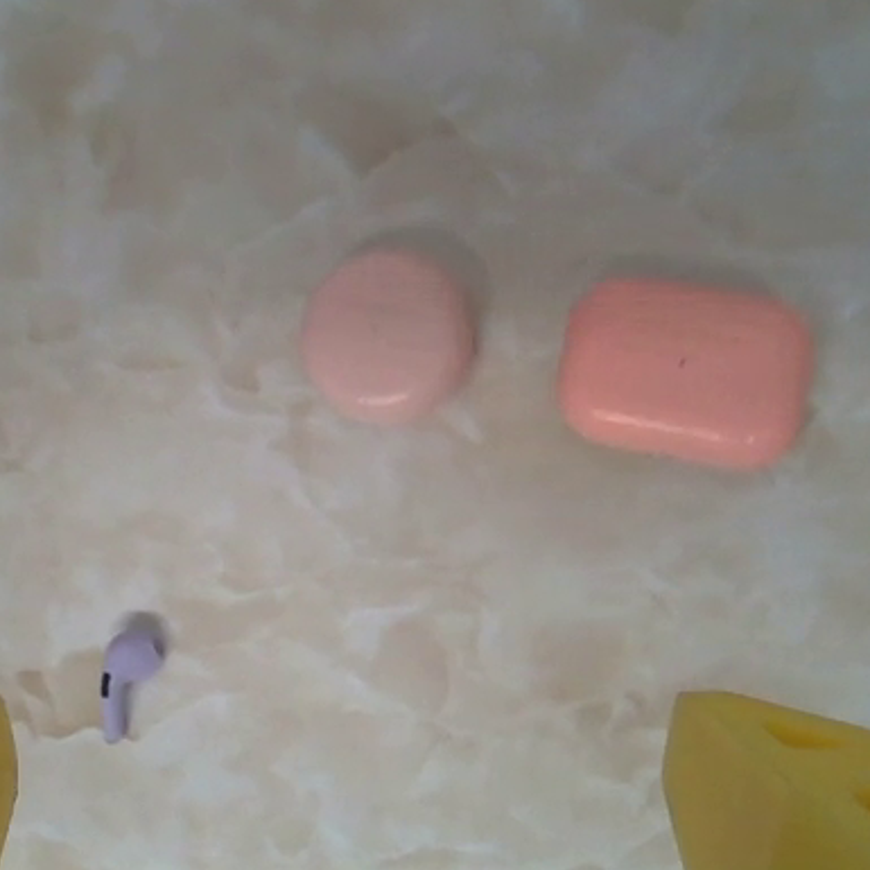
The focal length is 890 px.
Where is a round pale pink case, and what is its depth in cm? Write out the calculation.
Position in the image: (385, 333)
Edge pixels: (328, 398), (454, 272)
Span in the image = √((454 - 328)² + (398 - 272)²) = 178 px
Physical span ≈ 5.0 cm
Depth = focal length · physical span / span in the image = 890 · 5.0 / 178 = 25.0 cm
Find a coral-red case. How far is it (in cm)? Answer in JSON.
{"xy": [685, 369], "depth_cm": 21.8}
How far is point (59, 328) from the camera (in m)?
0.299
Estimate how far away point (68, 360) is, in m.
0.295
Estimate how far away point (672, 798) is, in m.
0.094
